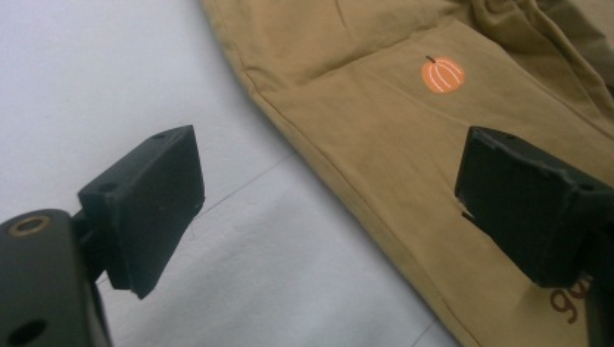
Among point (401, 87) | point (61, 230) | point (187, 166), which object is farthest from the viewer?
point (401, 87)

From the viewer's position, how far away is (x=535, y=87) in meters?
0.180

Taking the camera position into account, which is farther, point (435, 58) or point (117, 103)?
point (435, 58)

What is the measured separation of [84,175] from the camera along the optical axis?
14.0 cm

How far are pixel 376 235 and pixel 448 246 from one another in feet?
0.107

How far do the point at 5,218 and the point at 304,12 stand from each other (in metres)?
0.182

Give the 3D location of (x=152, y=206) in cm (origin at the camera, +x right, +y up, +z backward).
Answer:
(-3.6, -0.8, -7.4)

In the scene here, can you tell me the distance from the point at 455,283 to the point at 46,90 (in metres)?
0.213

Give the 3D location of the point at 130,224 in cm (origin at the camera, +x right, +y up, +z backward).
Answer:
(-3.7, -1.1, -6.7)

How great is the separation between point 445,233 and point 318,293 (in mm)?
62

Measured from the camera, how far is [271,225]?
5.43 inches

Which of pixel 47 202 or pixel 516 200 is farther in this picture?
pixel 47 202

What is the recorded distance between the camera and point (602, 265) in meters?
0.061

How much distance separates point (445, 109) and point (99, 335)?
176 millimetres

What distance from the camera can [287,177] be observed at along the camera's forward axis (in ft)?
0.492

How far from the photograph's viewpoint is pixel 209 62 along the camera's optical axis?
7.04 inches

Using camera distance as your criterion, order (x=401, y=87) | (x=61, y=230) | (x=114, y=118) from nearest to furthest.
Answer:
(x=61, y=230)
(x=114, y=118)
(x=401, y=87)

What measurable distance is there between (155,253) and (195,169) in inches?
1.07

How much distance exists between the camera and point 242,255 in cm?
13.1

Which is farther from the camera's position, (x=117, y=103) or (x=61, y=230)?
(x=117, y=103)

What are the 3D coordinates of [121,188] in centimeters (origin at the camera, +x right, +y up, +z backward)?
(-3.8, -0.3, -6.5)

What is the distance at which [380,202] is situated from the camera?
0.145 metres

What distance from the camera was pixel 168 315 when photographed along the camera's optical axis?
0.118m
